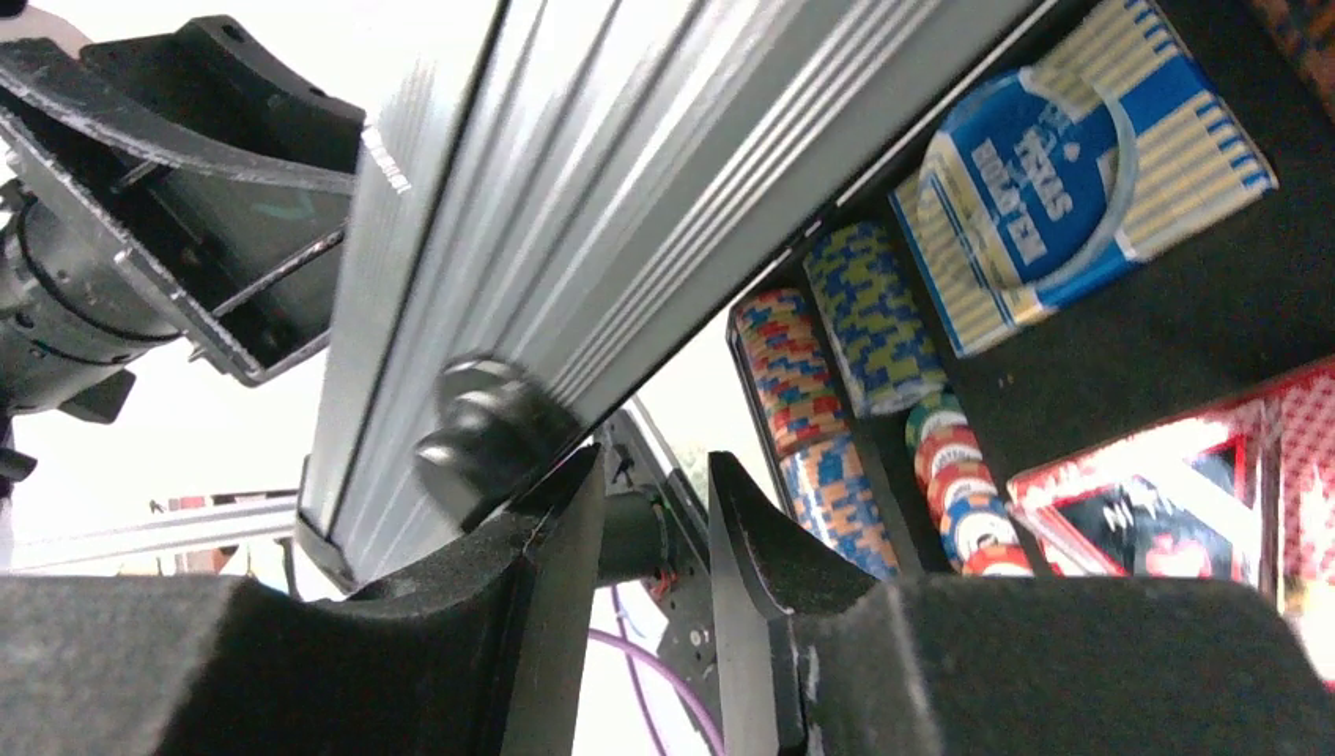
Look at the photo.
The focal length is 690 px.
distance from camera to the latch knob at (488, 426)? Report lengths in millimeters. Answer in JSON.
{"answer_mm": 110}
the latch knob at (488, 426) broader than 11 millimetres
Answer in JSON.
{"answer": true}
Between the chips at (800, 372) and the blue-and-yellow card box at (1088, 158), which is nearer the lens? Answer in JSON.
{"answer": "blue-and-yellow card box"}
